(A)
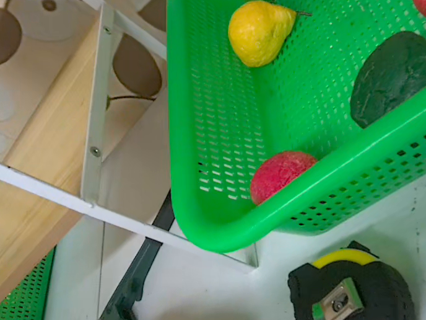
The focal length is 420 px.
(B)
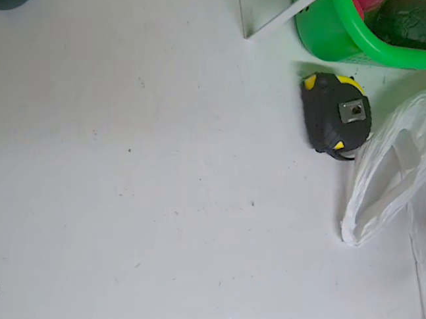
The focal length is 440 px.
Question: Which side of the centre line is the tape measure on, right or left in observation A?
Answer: Right

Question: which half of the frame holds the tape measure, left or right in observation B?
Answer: Right

